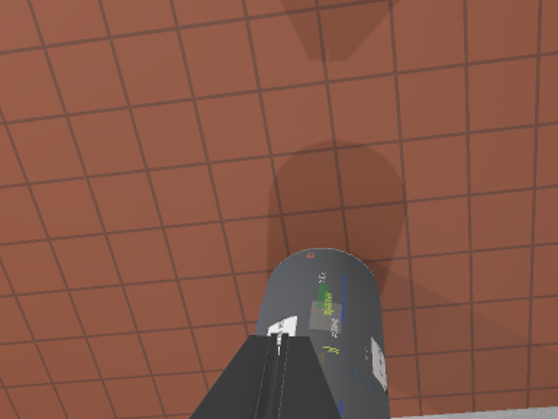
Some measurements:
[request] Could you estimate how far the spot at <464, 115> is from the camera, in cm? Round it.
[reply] About 23cm.
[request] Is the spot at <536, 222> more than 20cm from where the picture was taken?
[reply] Yes.
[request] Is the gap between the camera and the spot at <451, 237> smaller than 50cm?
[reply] Yes.
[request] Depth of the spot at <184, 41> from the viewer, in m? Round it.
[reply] About 0.24m.
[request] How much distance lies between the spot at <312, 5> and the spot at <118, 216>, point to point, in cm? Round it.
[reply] About 12cm.
